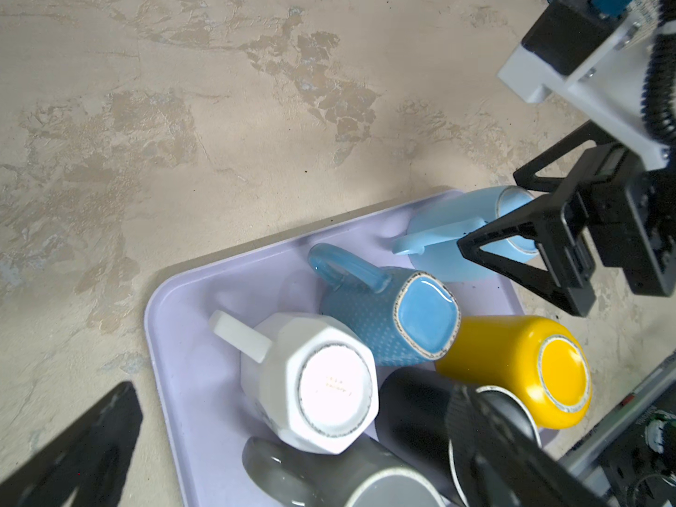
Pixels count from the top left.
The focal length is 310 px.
With a depth crop keeping only points closer than some threshold, which of the wide grey mug @ (362, 480) or the dark mug @ (415, 390) could be kept while the other is removed?
(A) the dark mug (B) the wide grey mug
Answer: B
If the wide grey mug @ (362, 480) were shoved sideways into the yellow mug @ (520, 354), which side of the wide grey mug @ (362, 480) would take the hit, left or right, as the camera sees it?
(A) right (B) left
Answer: A
From the camera's perspective, is 'to the right of the dark mug @ (415, 390)' a wrong description of where the yellow mug @ (520, 354) is?
(A) no (B) yes
Answer: A
Towing the dark mug @ (415, 390) and the white faceted ceramic mug @ (306, 362) away from the lens together, is the dark mug @ (415, 390) the trailing one?
(A) no (B) yes
Answer: A
With the photo rotated by two full turns, is the dark mug @ (415, 390) to the right or left of the white faceted ceramic mug @ (306, 362)?
(A) left (B) right
Answer: B
If the yellow mug @ (520, 354) were put where the wide grey mug @ (362, 480) is and the wide grey mug @ (362, 480) where the yellow mug @ (520, 354) is, would the wide grey mug @ (362, 480) be moving away from the camera?
(A) yes (B) no
Answer: A
